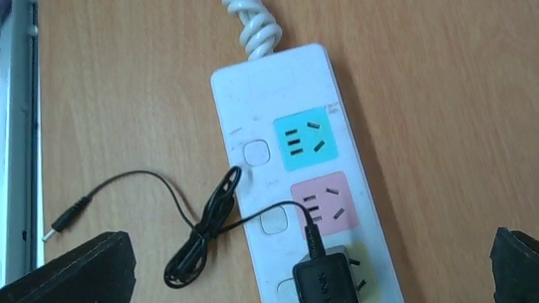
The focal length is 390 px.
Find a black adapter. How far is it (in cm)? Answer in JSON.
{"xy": [328, 298], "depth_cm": 17.5}
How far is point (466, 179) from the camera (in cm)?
26.3
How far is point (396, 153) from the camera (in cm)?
26.8
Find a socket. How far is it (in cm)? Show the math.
Position in the image: (326, 195)
Edge pixels: (316, 178), (333, 234)
Apparent size = √((333 - 316)² + (234 - 178)²) = 59 px
Actual size ≈ 3.3 cm
Distance = focal length × actual size / apparent size = 390 × 3.3 / 59 = 21.8 cm
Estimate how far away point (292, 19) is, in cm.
29.6
